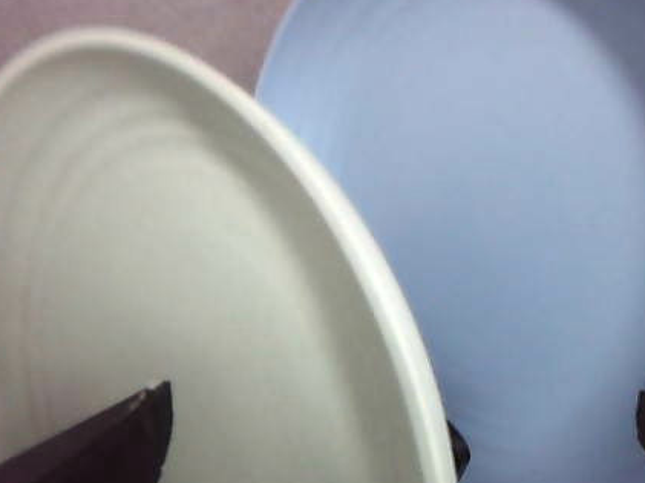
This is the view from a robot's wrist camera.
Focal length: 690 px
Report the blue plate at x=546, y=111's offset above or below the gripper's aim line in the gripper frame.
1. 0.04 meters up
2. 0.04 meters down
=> 1.
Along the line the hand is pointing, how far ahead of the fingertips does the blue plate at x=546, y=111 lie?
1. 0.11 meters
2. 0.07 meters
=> 1.
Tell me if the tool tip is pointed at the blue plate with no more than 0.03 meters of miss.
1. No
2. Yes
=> 1.
